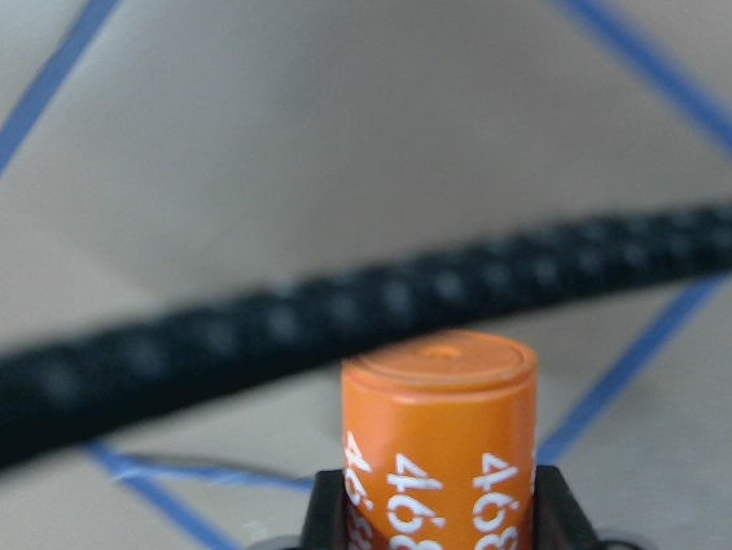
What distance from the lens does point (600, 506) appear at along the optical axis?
241mm

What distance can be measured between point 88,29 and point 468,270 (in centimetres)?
17.4

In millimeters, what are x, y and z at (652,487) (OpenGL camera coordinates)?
(117, -86, -239)

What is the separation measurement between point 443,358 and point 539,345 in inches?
3.95

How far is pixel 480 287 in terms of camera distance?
0.232 meters

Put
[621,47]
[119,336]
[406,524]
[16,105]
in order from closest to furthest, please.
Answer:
[406,524] < [119,336] < [621,47] < [16,105]

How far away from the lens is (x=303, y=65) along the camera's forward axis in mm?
232

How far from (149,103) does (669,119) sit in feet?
0.655

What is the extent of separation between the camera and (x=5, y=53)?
0.241 m

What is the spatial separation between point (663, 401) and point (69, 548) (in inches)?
10.17

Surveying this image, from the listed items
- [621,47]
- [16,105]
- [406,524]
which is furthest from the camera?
[16,105]

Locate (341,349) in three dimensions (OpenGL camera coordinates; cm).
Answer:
(-0.7, -2.1, -16.8)

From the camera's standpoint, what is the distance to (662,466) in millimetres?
237

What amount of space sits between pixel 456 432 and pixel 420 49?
0.153 m

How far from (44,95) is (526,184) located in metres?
0.192

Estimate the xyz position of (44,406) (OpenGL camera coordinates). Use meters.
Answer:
(-0.075, -0.031, -0.142)

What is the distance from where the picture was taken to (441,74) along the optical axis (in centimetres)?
22.8

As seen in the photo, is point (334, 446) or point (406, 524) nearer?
point (406, 524)

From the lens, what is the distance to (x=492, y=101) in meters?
0.228

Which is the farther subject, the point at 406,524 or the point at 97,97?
the point at 97,97

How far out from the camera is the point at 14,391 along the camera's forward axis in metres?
0.141

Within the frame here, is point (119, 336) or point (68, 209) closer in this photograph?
point (119, 336)

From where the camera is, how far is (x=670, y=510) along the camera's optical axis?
0.240m
